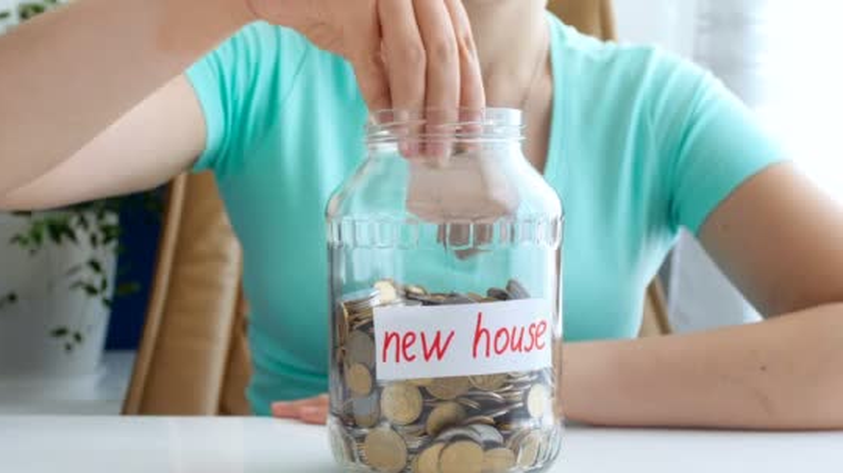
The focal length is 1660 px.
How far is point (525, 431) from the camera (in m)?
0.755
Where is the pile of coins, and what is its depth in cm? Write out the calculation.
Pixel: (436, 403)
Edges: (334, 358), (554, 455)
Size in pixels = sqrt((554 - 334)^2 + (455 - 358)^2) = 240 px
Actual size ≈ 10.9 cm
Depth = focal length * actual size / size in pixels = 1660 * 10.9 / 240 = 75.4 cm
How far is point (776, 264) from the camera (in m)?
1.030
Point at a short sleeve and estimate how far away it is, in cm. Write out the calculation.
Pixel: (703, 141)
Edges: (682, 60), (717, 205)
Size in pixels = sqrt((717 - 682)^2 + (205 - 60)^2) = 149 px
Actual size ≈ 9.9 cm
Depth = focal length * actual size / size in pixels = 1660 * 9.9 / 149 = 110.3 cm
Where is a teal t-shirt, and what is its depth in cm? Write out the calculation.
Pixel: (595, 166)
Edges: (225, 194), (782, 156)
Size in pixels = sqrt((782 - 225)^2 + (194 - 156)^2) = 558 px
Actual size ≈ 37.1 cm
Depth = focal length * actual size / size in pixels = 1660 * 37.1 / 558 = 110.4 cm
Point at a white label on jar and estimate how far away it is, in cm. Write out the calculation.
Pixel: (462, 339)
Edges: (375, 345), (550, 333)
Size in pixels = sqrt((550 - 375)^2 + (345 - 333)^2) = 175 px
Actual size ≈ 7.8 cm
Depth = focal length * actual size / size in pixels = 1660 * 7.8 / 175 = 74.0 cm
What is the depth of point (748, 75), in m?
1.496
